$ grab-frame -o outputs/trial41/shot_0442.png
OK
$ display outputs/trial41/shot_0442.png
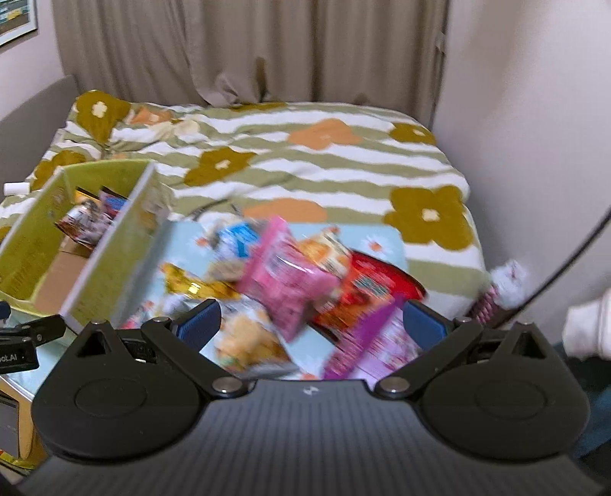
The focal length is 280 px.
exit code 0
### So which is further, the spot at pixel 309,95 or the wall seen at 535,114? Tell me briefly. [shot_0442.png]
The spot at pixel 309,95, it's more distant.

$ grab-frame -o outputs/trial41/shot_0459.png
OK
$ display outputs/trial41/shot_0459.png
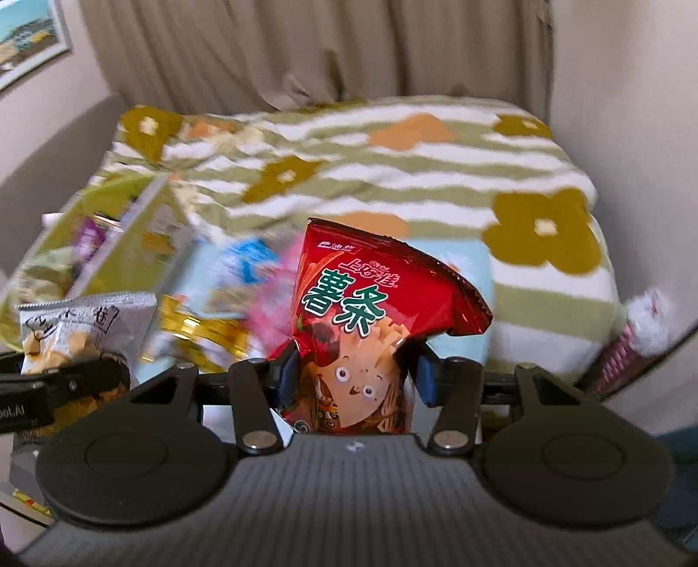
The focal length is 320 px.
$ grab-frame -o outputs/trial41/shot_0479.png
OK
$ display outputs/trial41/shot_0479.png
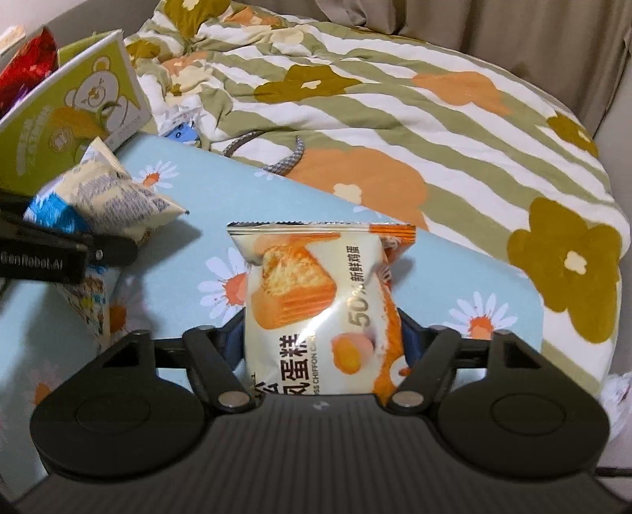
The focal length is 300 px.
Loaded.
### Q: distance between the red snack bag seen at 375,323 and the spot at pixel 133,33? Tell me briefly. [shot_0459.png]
It's about 1876mm.

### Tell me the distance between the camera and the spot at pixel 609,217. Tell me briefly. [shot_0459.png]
Maybe 736mm.

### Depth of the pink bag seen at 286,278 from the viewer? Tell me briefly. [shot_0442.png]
Close to 317mm.

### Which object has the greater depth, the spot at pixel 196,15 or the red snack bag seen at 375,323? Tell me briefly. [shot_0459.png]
The more distant is the spot at pixel 196,15.

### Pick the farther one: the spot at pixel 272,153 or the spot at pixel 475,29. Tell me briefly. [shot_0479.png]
It would be the spot at pixel 475,29.

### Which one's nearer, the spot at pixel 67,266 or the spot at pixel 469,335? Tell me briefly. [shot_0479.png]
Should be the spot at pixel 67,266.

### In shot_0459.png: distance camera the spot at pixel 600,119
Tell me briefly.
Looks like 692mm.

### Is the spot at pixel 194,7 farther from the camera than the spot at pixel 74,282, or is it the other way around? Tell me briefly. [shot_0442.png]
The spot at pixel 194,7 lies farther out.

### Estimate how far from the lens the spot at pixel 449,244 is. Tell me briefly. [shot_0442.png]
The depth is 681mm.

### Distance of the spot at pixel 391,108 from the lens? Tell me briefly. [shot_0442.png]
About 1369mm from the camera.

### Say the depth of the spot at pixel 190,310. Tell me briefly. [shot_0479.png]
I'd say 170mm.

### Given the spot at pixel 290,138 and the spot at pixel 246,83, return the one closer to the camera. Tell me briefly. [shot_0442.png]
I'd say the spot at pixel 290,138.

